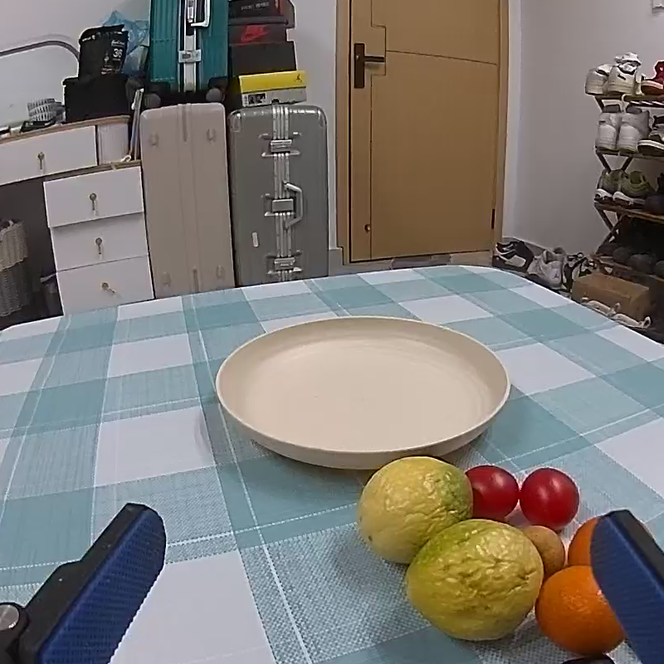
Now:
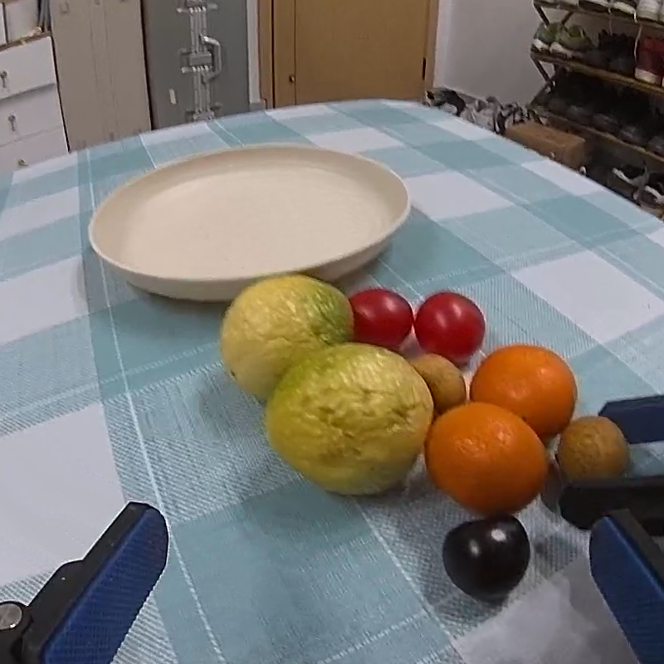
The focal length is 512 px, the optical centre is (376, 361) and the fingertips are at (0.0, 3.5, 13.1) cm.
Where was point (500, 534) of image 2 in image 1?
out of view
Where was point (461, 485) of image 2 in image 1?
[565, 633]
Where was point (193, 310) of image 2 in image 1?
[318, 474]
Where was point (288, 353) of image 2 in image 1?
[424, 525]
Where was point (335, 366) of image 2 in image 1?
[471, 540]
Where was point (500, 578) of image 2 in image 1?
out of view
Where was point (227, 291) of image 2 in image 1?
[353, 461]
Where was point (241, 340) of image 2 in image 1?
[382, 513]
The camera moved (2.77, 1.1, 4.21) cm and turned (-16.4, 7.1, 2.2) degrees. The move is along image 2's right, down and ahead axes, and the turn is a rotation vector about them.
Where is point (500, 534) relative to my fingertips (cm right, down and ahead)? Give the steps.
In image 1: out of view, so can't triangulate
Depth ≈ 15.1 cm
Right of the camera ≈ 3.9 cm
Down from the camera ≈ 5.4 cm
From the fingertips = (right, down, depth) - fingertips = (3.9, 5.4, 15.1) - (0.0, 3.5, 13.1) = (3.9, 1.9, 2.0) cm
Between the fingers? no
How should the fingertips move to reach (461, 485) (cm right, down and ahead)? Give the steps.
In image 1: (565, 633)
Lens distortion: too large to triangulate
Depth ≈ 16.4 cm
Right of the camera = (x - centre x) × depth / focal length = (461 - 376) × 16.4 / 512 = 2.7 cm
Down from the camera = (y - centre y) × depth / focal length = (485 - 361) × 16.4 / 512 = 4.0 cm
From the fingertips = (right, down, depth) - fingertips = (2.7, 4.0, 16.4) - (0.0, 3.5, 13.1) = (2.7, 0.5, 3.3) cm
Between the fingers? no
